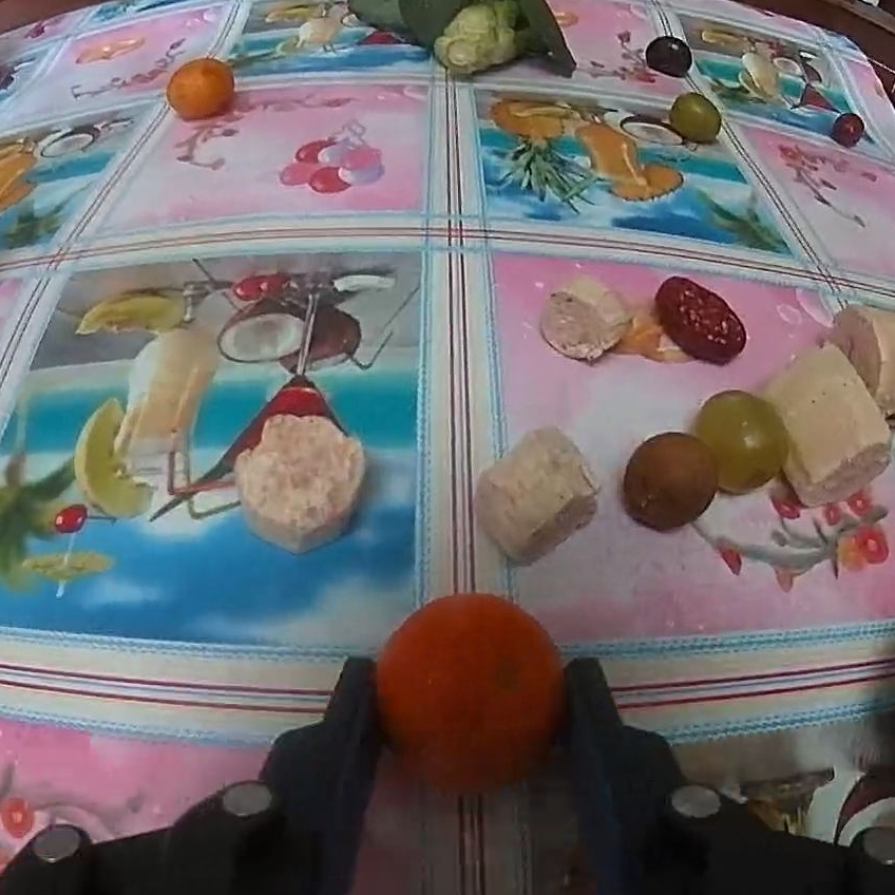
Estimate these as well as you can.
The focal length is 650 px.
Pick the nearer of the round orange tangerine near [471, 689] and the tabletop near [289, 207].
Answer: round orange tangerine
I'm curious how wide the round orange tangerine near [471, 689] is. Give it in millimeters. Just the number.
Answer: 32
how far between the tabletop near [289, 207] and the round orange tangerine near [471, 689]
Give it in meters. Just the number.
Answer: 0.182
